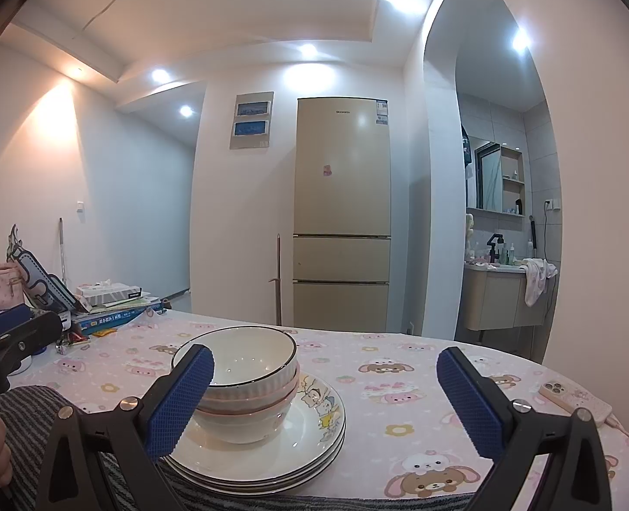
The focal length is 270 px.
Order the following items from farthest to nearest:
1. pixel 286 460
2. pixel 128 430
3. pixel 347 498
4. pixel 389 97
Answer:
1. pixel 389 97
2. pixel 286 460
3. pixel 347 498
4. pixel 128 430

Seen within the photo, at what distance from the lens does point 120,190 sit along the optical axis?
235.8 centimetres

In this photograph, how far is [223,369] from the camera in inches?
9.44

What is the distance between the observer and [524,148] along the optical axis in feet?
5.721

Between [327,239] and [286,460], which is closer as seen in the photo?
[286,460]

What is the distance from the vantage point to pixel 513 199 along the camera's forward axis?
1782mm

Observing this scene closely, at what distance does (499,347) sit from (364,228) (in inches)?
68.77

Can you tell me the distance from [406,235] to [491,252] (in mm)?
742

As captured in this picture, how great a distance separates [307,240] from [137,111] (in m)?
2.781

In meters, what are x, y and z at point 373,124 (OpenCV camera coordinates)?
(0.331, -0.753, 1.362)

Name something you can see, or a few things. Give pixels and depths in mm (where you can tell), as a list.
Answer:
- phone [575, 403]
- beige fridge [341, 214]: 1407 mm

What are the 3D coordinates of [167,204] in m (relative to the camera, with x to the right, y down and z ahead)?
(-2.077, -0.744, 3.316)

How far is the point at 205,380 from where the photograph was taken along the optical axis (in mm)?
94

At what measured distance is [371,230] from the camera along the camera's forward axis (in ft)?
4.600

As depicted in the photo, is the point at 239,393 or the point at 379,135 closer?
the point at 239,393

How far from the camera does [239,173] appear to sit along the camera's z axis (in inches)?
76.15

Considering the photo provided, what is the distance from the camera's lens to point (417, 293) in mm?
1630

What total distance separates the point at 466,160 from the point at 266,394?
183.9 centimetres
